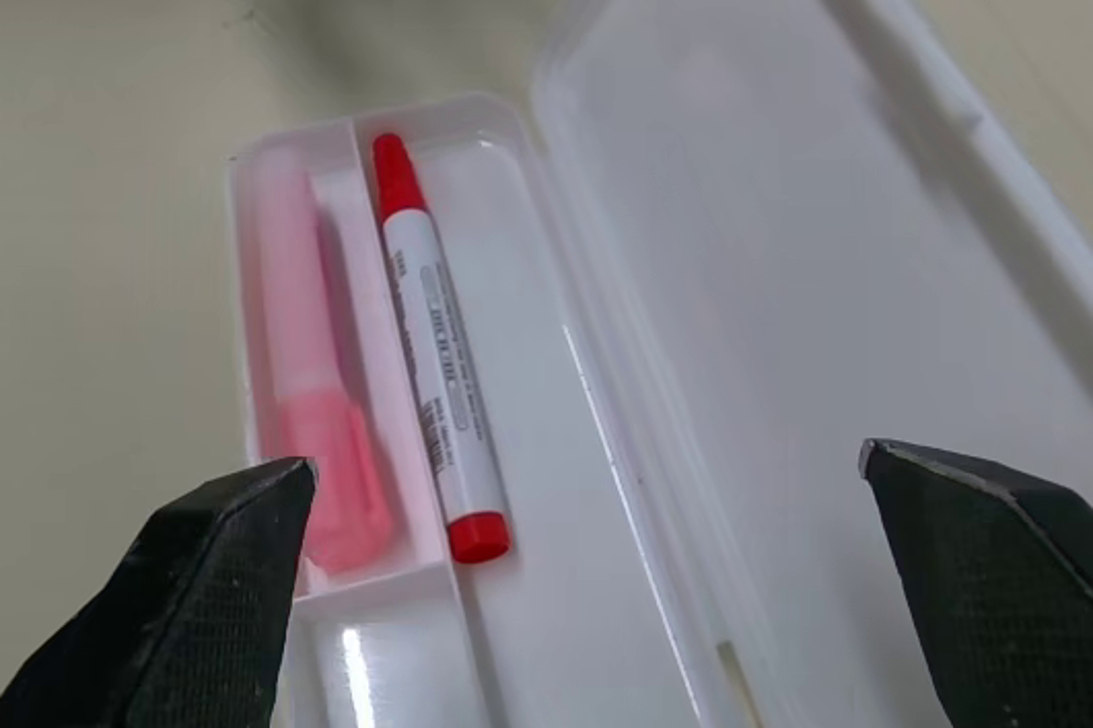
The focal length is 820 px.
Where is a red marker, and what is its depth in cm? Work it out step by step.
Position in the image: (431, 340)
Edge pixels: (410, 353), (466, 340)
Apparent size = √((466 − 410)² + (353 − 340)²) = 57 px
Real size ≈ 1.5 cm
Depth = focal length × real size / apparent size = 820 × 1.5 / 57 = 21.6 cm
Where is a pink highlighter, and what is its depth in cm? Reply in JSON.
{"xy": [311, 412], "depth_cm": 19.3}
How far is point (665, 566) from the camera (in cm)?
18.2
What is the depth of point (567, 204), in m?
0.227
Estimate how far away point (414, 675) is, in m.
0.171
